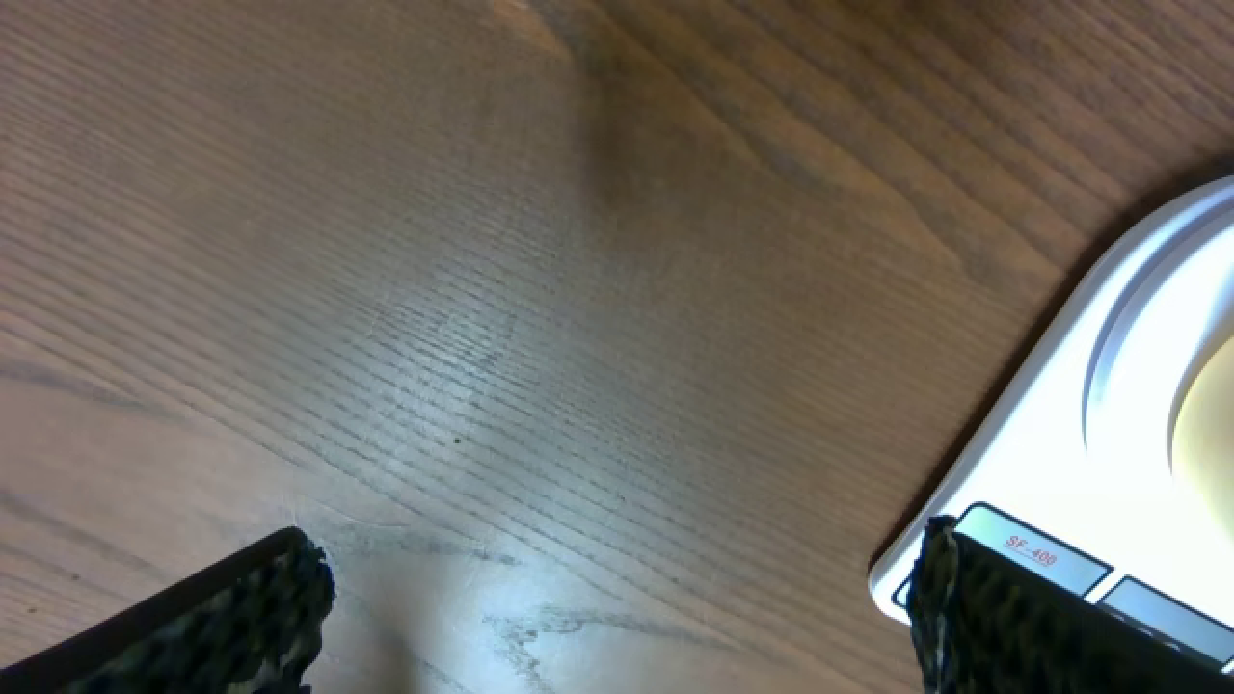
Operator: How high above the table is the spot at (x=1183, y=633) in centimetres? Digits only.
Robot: 2.0
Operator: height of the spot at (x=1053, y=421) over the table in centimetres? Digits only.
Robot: 2.1
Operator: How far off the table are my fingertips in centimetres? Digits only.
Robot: 14.3
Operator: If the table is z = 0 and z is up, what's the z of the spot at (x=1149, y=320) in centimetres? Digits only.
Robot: 3.3
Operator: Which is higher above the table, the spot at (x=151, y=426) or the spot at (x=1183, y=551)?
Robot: spot at (x=1183, y=551)
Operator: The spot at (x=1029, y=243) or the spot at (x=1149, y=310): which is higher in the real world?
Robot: spot at (x=1149, y=310)
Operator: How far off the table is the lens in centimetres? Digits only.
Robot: 22.8
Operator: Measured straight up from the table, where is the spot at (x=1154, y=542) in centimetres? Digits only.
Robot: 2.2
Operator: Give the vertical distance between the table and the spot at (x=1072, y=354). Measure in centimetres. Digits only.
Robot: 2.0
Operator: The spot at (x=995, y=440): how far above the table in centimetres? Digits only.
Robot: 2.0
